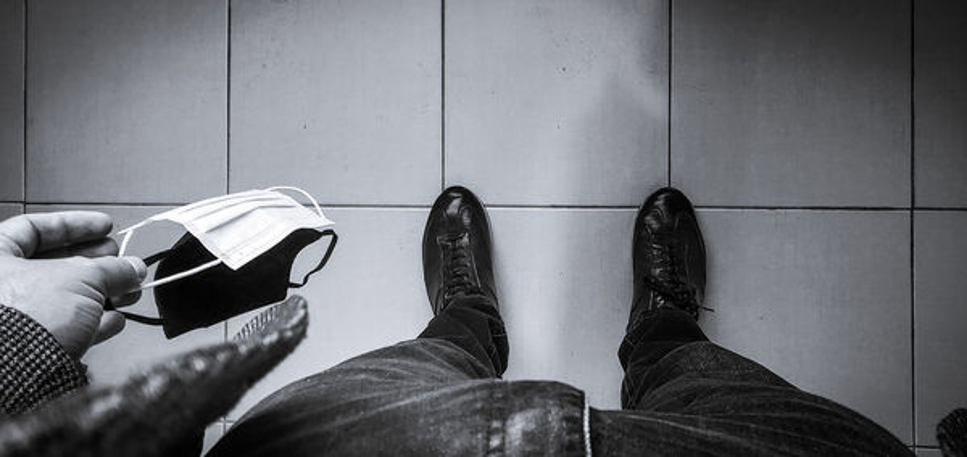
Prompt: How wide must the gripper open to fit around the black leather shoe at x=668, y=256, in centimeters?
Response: That'd be about 10.6 cm.

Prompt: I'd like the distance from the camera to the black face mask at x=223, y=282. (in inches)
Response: 24.6 in.

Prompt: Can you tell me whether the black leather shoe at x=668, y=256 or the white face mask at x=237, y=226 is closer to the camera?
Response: The white face mask is nearer.

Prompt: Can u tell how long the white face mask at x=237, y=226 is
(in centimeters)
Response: Roughly 19.7 cm at its longest.

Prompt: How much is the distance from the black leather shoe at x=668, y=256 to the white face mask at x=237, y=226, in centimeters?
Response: About 61.4 cm, straight-line.

